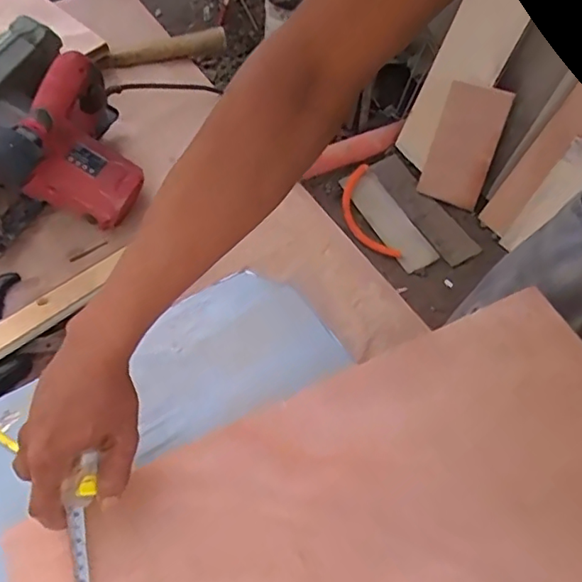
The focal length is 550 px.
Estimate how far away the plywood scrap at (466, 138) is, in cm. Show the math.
Edges: (484, 87), (443, 202)
Physical span ≈ 31.5 cm
Apparent span = √((484 - 443)² + (202 - 87)²) = 122 px
Depth = focal length × physical span / apparent span = 550 × 31.5 / 122 = 142.0 cm
